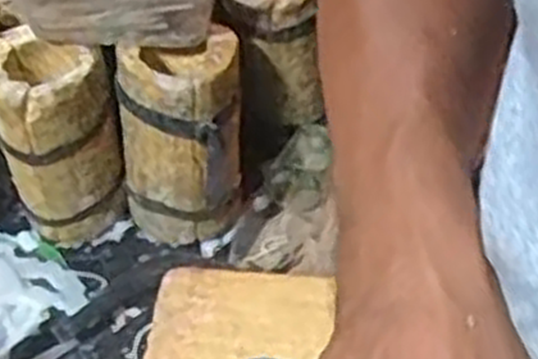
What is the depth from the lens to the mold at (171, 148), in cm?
73.1
